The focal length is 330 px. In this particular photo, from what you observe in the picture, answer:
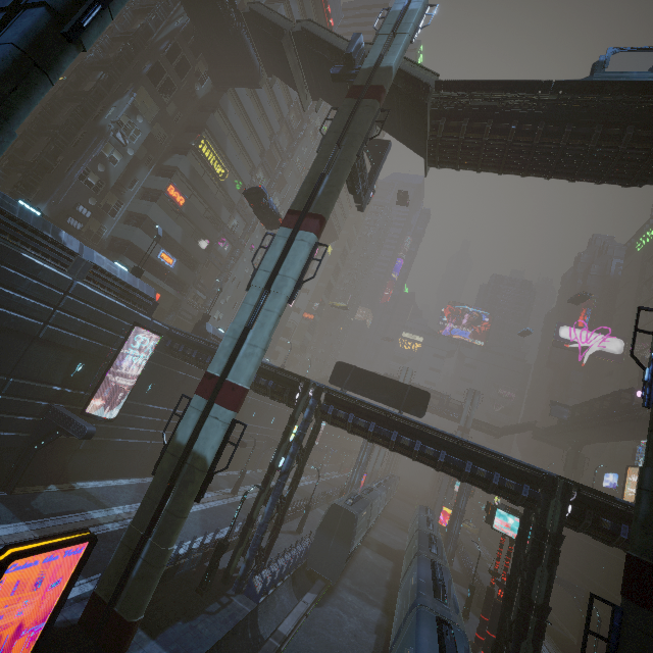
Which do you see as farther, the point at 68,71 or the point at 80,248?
the point at 68,71

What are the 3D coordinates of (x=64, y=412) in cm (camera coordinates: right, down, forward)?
(-1497, 493, 1867)

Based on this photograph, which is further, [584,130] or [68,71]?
[68,71]

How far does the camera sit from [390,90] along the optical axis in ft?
70.9

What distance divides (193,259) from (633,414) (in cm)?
5291

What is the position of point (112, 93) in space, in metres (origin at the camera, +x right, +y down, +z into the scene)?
(-19.17, -20.91, 29.28)

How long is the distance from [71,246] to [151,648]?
63.9 ft

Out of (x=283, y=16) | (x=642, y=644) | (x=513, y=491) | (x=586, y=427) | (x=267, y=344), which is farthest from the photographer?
(x=586, y=427)

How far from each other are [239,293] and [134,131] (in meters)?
25.7

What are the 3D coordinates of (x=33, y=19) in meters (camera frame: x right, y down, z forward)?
(-4.76, -4.98, 5.30)

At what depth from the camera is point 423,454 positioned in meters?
18.0

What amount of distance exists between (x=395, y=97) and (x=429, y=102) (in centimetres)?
364

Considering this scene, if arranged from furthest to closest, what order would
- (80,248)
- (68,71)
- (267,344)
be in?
1. (68,71)
2. (80,248)
3. (267,344)

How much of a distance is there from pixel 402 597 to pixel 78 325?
26.2 meters

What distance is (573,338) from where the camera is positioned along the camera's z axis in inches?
3024

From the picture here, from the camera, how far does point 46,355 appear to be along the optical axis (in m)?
18.5

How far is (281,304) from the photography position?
49.3 feet

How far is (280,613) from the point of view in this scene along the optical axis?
62.8 feet

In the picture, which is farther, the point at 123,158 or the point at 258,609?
the point at 123,158

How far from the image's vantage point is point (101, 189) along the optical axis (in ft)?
94.1

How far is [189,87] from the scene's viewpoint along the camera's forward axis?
1355 inches

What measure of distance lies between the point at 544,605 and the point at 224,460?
107 ft

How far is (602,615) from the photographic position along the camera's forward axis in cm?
3020
